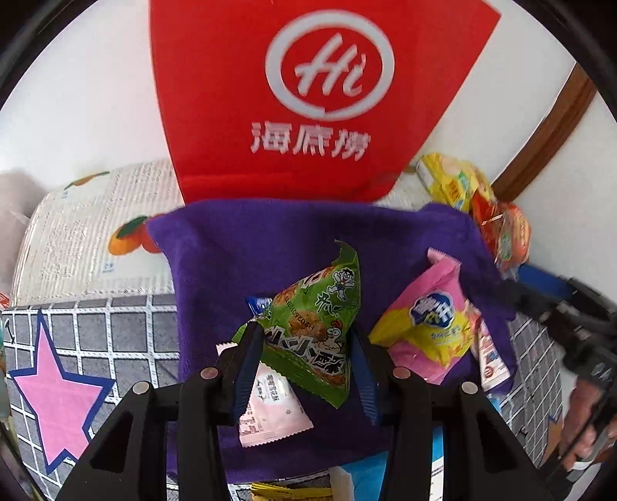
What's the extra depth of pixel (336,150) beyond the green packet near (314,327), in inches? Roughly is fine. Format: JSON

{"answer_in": 3}

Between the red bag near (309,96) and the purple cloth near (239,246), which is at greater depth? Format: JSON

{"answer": "purple cloth"}

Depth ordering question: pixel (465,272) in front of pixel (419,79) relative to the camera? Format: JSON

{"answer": false}

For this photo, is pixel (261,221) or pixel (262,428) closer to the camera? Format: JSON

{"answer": "pixel (262,428)"}

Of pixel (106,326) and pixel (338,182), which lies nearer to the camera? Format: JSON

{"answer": "pixel (106,326)"}

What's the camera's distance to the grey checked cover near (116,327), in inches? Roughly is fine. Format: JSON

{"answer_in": 6}

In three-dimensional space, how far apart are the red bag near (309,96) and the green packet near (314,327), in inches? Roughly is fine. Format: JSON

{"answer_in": 6}

